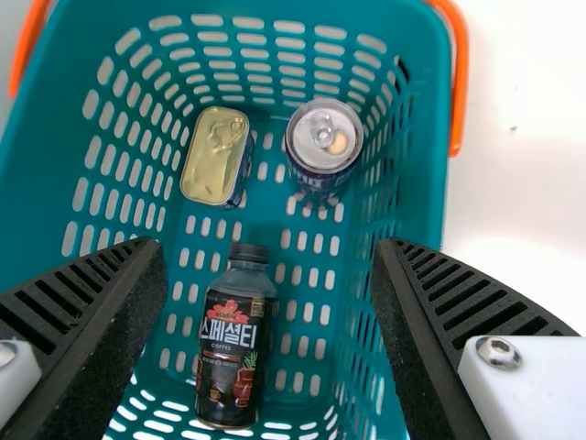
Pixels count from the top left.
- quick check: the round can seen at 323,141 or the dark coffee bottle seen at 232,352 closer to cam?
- the round can
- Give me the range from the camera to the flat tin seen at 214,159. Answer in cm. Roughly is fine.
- about 36cm
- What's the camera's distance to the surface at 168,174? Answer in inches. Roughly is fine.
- about 15in
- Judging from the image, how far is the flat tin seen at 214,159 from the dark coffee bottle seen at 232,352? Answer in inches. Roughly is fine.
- about 7in
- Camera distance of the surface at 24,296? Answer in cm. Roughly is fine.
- about 8cm
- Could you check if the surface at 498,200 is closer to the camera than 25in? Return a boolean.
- true
